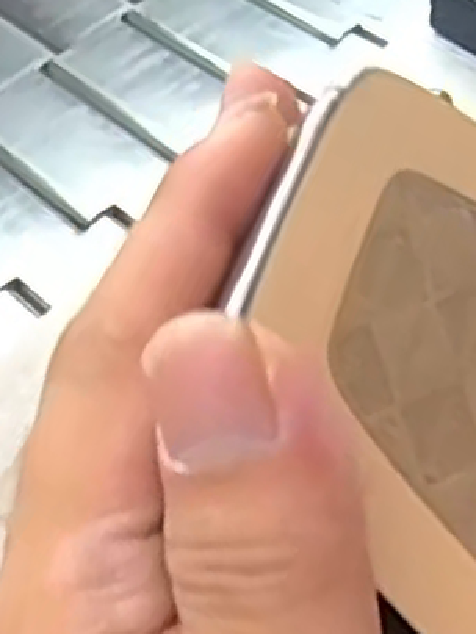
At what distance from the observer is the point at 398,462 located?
152 mm

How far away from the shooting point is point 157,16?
66.3cm

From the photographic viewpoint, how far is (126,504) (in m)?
0.138

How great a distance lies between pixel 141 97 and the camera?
612 mm

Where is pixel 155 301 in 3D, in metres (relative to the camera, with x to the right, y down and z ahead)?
(-0.011, -0.002, 0.146)

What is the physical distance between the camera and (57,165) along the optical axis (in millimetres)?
584

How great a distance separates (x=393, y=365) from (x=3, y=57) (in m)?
0.550

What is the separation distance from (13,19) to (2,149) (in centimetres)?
12.4

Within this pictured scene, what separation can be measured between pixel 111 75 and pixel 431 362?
49.8 centimetres

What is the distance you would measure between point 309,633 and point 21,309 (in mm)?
420

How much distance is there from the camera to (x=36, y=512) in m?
0.139

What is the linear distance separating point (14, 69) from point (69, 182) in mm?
109

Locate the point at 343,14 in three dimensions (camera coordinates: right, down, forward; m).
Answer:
(0.064, -0.184, 0.638)

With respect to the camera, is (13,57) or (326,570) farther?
(13,57)

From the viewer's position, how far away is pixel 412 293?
0.521ft

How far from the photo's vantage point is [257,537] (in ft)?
0.415

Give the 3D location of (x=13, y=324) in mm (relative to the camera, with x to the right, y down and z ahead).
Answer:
(-107, 3, 521)

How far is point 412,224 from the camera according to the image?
0.161 m

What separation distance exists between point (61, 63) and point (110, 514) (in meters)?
0.539
